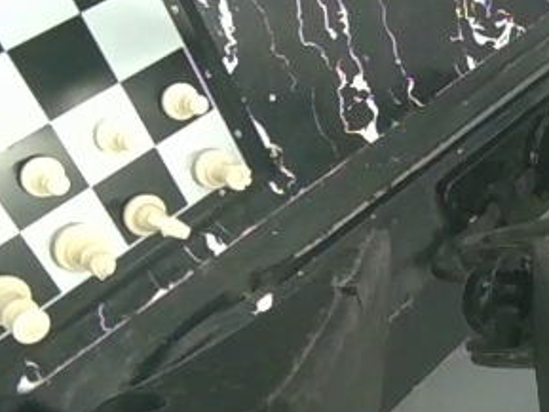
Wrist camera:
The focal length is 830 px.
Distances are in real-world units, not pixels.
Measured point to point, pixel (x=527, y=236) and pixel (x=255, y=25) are 26.8cm apart.
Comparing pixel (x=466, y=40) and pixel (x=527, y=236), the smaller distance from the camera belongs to pixel (x=527, y=236).
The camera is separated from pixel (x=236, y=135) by 39.6cm.
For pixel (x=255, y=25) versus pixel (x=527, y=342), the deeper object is pixel (x=255, y=25).
